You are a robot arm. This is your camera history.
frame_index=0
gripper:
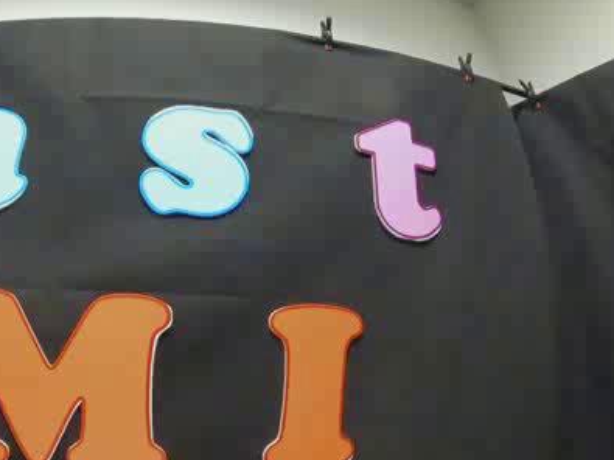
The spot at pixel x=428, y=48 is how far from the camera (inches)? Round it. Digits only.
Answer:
61
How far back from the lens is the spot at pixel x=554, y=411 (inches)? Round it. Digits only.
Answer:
34
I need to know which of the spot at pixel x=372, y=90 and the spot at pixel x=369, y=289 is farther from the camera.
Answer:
spot at pixel x=372, y=90
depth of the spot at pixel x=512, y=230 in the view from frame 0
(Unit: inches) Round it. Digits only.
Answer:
38
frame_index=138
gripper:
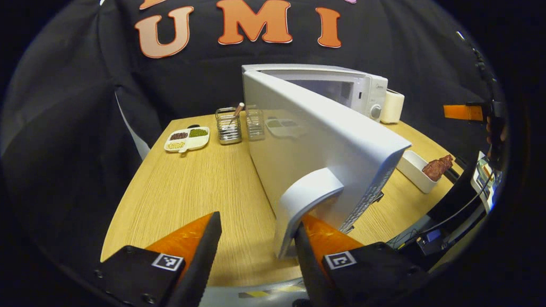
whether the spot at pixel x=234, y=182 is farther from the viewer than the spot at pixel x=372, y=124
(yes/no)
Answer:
yes
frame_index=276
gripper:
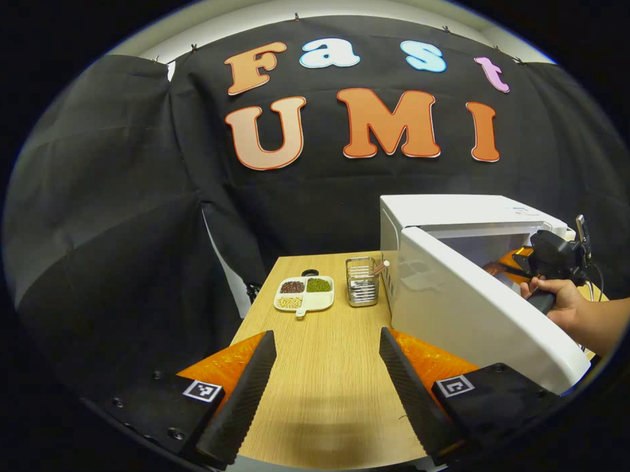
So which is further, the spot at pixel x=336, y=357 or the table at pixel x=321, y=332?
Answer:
table at pixel x=321, y=332
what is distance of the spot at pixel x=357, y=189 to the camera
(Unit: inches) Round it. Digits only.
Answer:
30
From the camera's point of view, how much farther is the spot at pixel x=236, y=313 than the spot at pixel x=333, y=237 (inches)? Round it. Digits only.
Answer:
7
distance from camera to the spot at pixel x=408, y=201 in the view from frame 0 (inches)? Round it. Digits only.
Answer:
36
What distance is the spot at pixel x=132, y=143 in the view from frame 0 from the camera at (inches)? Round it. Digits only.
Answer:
31
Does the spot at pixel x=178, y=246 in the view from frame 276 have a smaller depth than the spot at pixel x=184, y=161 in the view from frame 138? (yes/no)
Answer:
no
